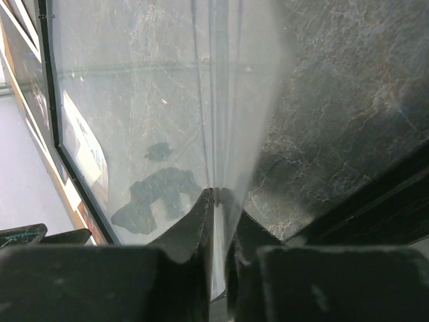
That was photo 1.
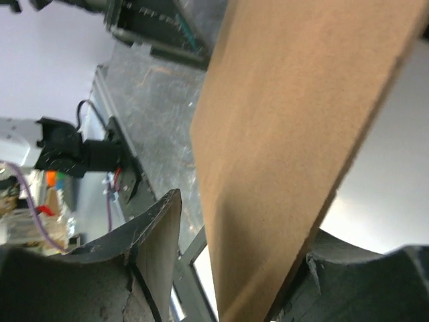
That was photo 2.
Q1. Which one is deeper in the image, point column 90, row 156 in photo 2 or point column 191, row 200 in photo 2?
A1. point column 90, row 156 in photo 2

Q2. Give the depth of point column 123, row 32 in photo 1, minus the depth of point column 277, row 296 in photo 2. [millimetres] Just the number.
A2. 127

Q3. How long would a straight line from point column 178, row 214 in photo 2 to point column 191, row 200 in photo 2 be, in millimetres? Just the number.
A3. 248

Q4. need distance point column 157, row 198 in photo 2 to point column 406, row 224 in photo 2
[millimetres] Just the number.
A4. 342

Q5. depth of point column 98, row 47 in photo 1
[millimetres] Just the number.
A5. 244

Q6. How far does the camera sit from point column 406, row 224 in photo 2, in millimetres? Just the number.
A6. 177

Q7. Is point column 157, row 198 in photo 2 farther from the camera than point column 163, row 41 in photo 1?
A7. Yes

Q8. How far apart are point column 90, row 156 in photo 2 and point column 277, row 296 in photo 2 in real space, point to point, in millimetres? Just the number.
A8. 500

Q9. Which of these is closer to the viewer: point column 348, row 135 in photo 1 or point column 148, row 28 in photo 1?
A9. point column 348, row 135 in photo 1

